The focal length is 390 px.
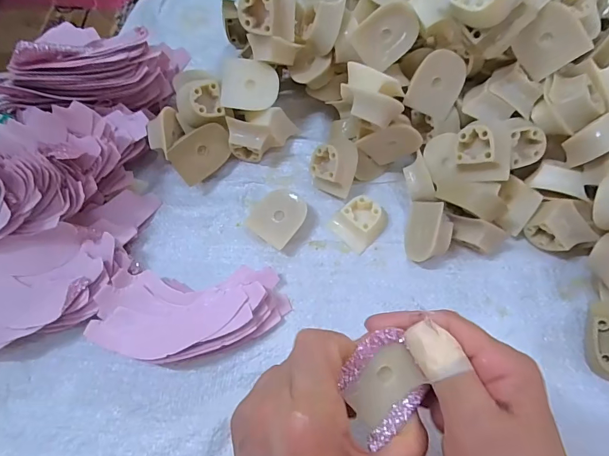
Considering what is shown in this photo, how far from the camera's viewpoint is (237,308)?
0.298 metres

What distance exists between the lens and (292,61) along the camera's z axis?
34.2cm

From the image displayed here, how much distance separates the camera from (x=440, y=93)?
0.326 meters

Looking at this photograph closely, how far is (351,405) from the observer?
0.202 m

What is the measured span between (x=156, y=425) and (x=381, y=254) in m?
0.221

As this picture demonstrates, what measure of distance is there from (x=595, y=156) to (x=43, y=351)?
44.6 centimetres

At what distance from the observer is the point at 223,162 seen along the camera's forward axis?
36.3 centimetres

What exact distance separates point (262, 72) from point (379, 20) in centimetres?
10.4

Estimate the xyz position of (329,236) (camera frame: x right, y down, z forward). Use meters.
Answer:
(0.022, 0.008, 0.348)

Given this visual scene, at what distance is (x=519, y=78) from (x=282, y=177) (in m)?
0.212

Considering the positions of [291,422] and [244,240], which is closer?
[291,422]

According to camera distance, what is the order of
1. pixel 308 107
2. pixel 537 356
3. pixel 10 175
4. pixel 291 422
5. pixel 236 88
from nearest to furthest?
pixel 291 422, pixel 10 175, pixel 537 356, pixel 236 88, pixel 308 107

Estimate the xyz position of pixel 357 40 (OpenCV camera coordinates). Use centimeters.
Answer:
(4.2, -15.0, 31.1)

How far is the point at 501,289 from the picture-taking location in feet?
1.066

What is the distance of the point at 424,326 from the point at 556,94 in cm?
21.7

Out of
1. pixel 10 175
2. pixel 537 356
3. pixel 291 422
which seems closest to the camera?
pixel 291 422

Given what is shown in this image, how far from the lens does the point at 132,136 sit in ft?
1.105

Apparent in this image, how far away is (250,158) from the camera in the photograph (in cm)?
37.0

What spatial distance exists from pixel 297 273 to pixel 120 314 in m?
0.144

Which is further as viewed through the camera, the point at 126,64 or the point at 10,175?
the point at 126,64

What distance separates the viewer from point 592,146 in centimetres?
28.4

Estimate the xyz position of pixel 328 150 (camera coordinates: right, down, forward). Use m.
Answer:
(0.020, -0.067, 0.333)

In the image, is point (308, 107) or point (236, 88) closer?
point (236, 88)
